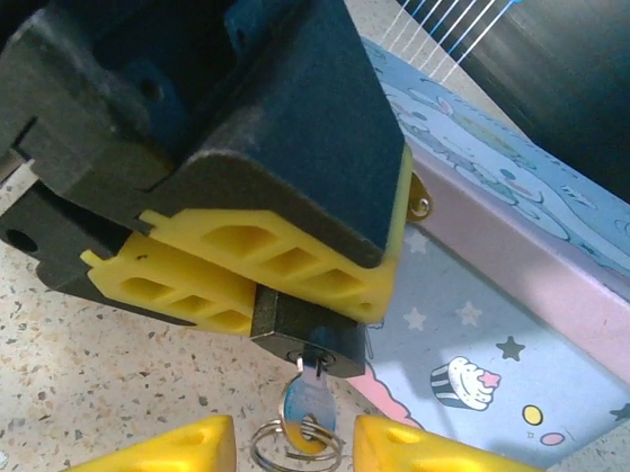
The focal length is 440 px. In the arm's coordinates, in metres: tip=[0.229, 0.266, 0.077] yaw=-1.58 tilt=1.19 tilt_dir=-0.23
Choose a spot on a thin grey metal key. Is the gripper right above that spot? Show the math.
Thin grey metal key: at (307, 397)
Going straight down, the gripper lands at: (294, 438)
Gap right in the picture ≈ 0.001 m
Gap up in the picture ≈ 0.008 m
Picture right, in the arm's axes = (cos(yaw), sin(yaw)) = (cos(-1.58), sin(-1.58)) = (-0.009, -1.000)
Picture up, in the arm's axes = (-sin(yaw), cos(yaw)) = (1.000, -0.009)
Move = gap right × picture right + gap up × picture up = 0.001 × (-0.009, -1.000) + 0.008 × (1.000, -0.009) = (0.008, -0.001) m
Target = tip + move = (0.229, 0.266) + (0.008, -0.001) = (0.237, 0.265) m
Distance to move = √(0.008² + (-0.001)²) = 0.008 m
Lined up (within 0.02 m)? 0.008 < 0.02, so yes
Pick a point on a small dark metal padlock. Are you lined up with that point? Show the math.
Small dark metal padlock: at (309, 338)
Going straight down, the gripper lands at: (294, 438)
Gap right in the picture ≈ -0.004 m
Gap up in the picture ≈ 0.016 m
Picture right, in the arm's axes = (cos(yaw), sin(yaw)) = (cos(-1.58), sin(-1.58)) = (-0.009, -1.000)
Picture up, in the arm's axes = (-sin(yaw), cos(yaw)) = (1.000, -0.009)
Move = gap right × picture right + gap up × picture up = -0.004 × (-0.009, -1.000) + 0.016 × (1.000, -0.009) = (0.016, 0.004) m
Target = tip + move = (0.229, 0.266) + (0.016, 0.004) = (0.245, 0.270) m
Distance to move = √(0.016² + 0.004²) = 0.016 m
Lined up (within 0.02 m)? 0.016 < 0.02, so yes
